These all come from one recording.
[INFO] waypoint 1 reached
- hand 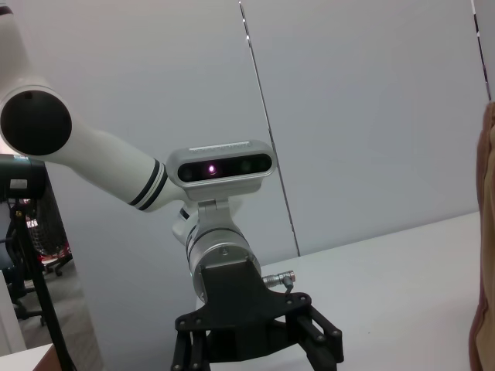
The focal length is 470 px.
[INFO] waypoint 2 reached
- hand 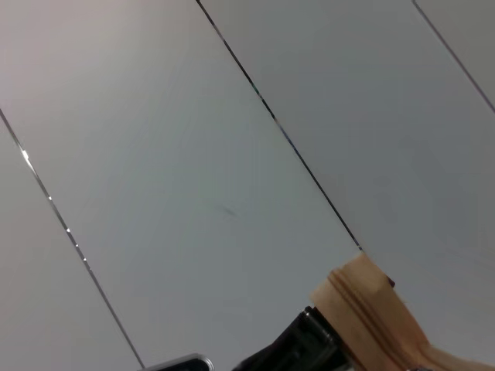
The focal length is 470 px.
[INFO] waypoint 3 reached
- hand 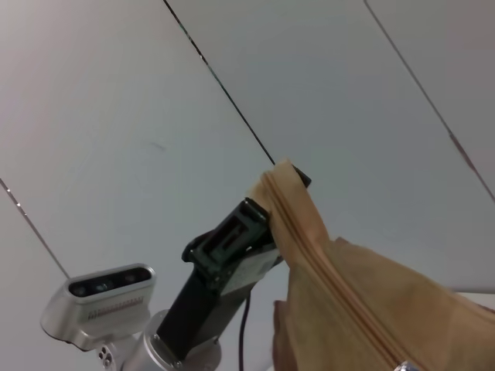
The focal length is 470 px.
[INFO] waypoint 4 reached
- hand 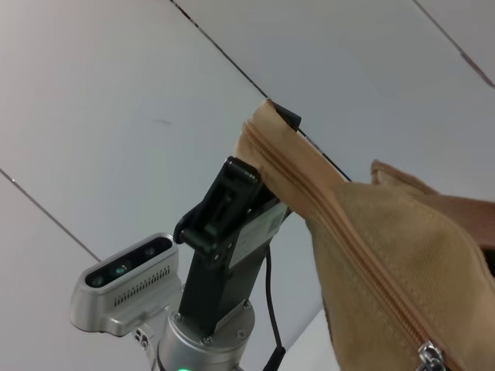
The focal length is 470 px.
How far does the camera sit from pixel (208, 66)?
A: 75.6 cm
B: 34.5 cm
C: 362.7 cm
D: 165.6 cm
A

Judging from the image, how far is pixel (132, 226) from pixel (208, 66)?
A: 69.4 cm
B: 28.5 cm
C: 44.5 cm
B

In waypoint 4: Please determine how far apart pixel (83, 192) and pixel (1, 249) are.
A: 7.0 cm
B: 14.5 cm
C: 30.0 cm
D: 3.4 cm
B

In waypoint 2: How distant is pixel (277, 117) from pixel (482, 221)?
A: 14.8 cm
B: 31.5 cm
B

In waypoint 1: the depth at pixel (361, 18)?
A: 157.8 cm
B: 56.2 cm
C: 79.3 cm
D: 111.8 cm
C

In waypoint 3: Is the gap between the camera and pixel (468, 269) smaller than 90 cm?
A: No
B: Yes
B

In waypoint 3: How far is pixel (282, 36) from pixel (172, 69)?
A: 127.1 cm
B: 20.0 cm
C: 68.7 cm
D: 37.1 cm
B

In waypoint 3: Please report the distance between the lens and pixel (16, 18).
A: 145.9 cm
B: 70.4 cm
B

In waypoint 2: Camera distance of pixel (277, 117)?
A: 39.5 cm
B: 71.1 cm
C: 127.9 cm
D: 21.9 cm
B

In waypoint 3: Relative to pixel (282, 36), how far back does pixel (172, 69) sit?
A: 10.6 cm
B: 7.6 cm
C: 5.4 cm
A

